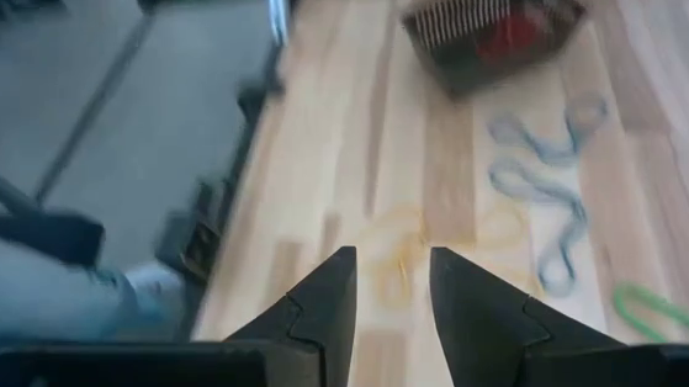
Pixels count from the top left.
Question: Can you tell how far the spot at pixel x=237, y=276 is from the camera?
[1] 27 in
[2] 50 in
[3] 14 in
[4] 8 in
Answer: 3

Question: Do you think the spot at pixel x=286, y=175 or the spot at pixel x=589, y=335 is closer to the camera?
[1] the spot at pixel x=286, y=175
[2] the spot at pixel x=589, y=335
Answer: 2

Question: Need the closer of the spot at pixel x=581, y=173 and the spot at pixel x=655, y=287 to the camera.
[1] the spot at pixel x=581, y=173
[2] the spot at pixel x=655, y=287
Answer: 2

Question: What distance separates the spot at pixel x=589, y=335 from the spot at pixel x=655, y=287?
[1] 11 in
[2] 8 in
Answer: 1

